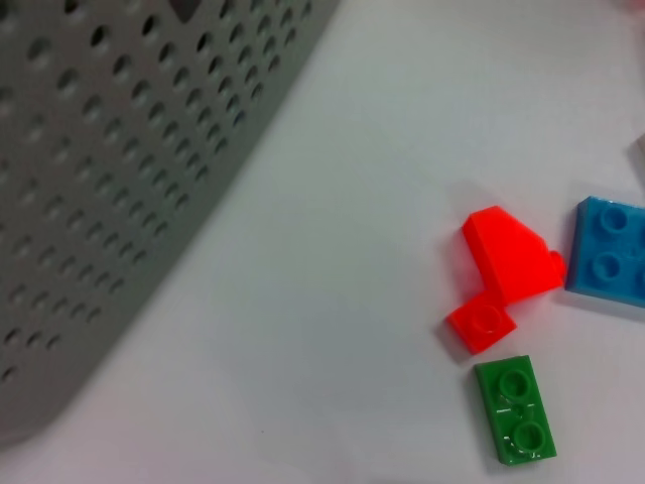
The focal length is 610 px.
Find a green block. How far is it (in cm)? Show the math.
Pixel: (514, 409)
Opposite edges: (488, 418), (541, 403)
Size in the image = √((541 - 488)² + (418 - 403)²) = 55 px
Physical size ≈ 1.7 cm
Depth = focal length × physical size / size in the image = 610 × 1.7 / 55 = 18.9 cm
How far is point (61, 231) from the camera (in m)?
0.136
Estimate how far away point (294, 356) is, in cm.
20.6
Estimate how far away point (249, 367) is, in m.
0.207
